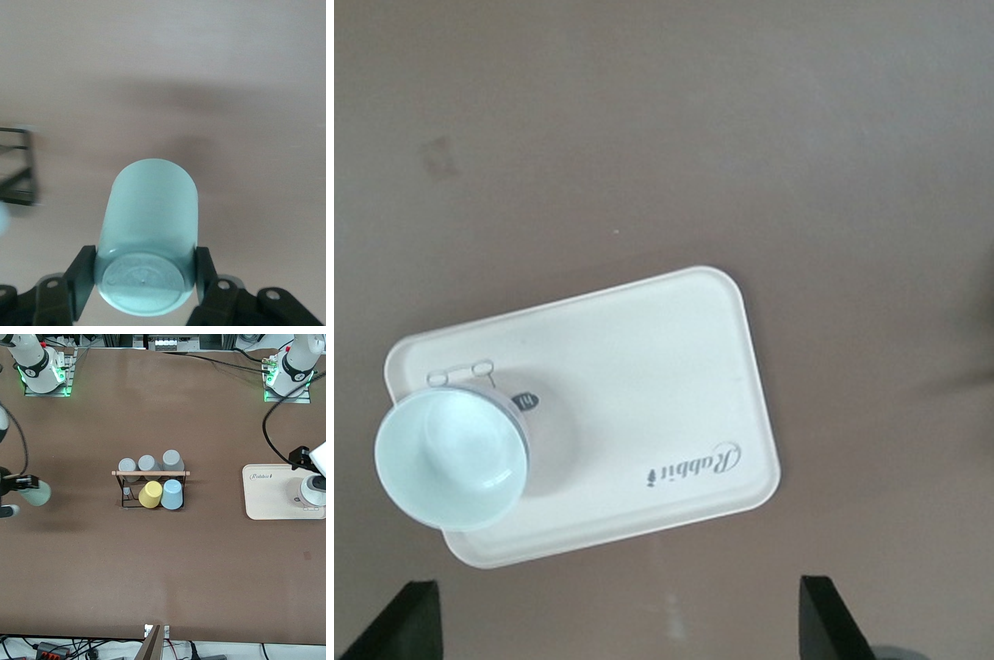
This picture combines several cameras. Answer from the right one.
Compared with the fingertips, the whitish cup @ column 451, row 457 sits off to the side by 7 inches to the left.
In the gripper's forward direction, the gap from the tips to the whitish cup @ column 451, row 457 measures 14 inches.
